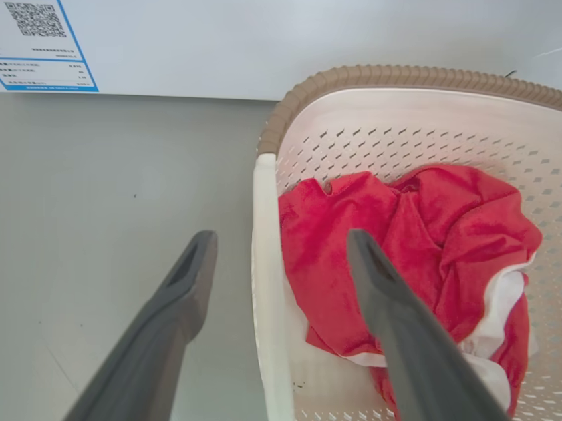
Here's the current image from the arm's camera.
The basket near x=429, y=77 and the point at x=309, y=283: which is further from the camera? the point at x=309, y=283
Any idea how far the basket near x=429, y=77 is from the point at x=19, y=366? 0.36 m
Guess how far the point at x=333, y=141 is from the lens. 0.25 m
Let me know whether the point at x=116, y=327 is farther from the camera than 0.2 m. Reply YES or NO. YES
